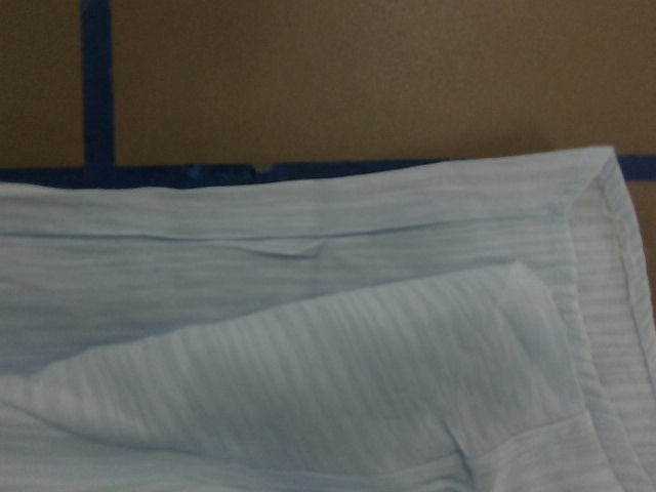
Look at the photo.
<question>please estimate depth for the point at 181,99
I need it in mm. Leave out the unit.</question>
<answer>169</answer>
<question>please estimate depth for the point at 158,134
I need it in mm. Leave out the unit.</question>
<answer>168</answer>
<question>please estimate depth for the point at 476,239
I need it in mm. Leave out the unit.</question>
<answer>172</answer>
